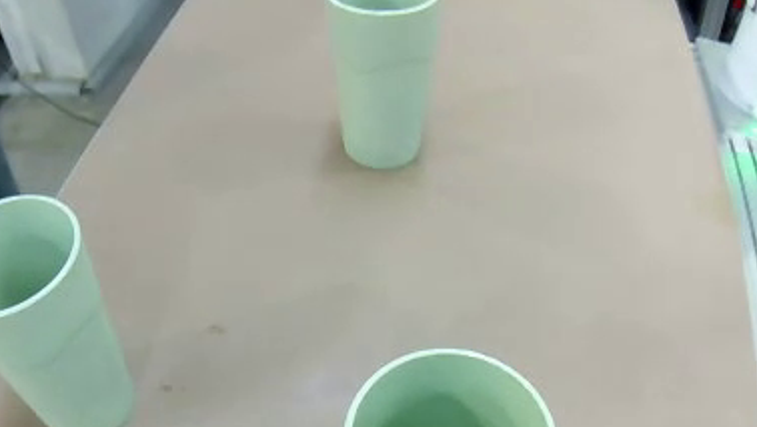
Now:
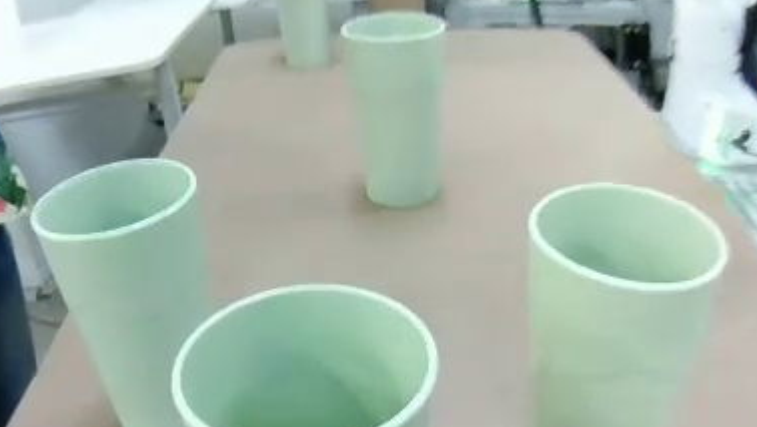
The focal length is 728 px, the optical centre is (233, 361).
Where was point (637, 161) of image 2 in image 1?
[651, 156]
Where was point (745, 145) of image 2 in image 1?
out of view
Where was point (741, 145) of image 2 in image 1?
out of view
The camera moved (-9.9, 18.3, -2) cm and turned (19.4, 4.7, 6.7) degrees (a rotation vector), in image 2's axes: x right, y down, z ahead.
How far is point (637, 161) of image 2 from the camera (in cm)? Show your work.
In image 1: (651, 156)
Lens distortion: too large to triangulate
Depth by eye: about 65.1 cm
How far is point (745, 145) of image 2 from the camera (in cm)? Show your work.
In image 1: out of view, so can't triangulate
Depth by eye: about 88.7 cm
